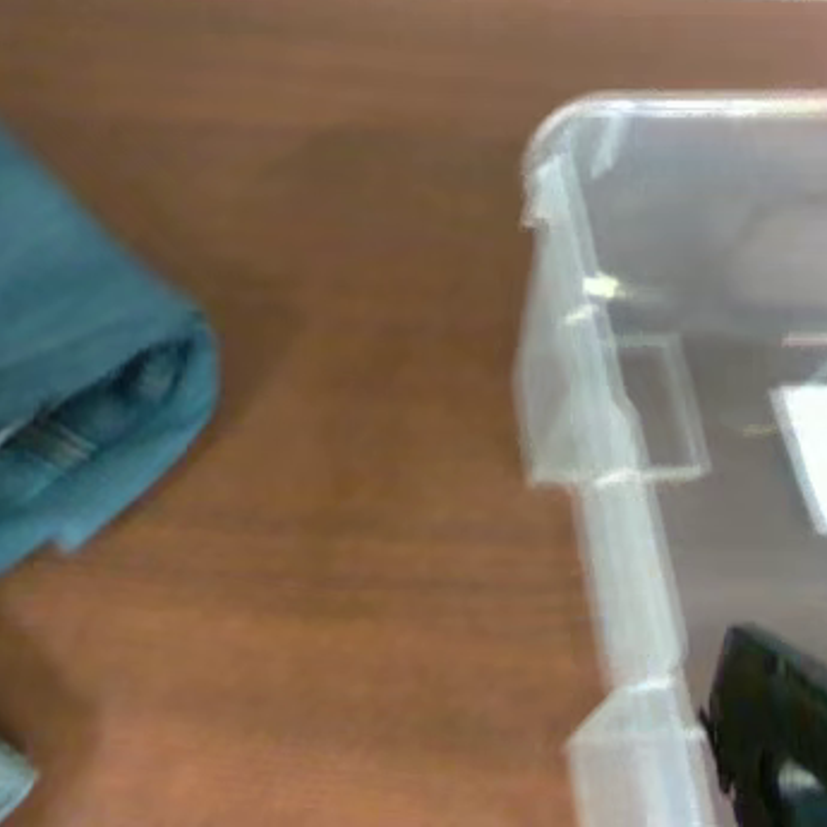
the container at (811, 360) horizontal offset from tool tip	Right by 222 millimeters
the container at (811, 360) approach depth from the jaw tips	266 millimeters
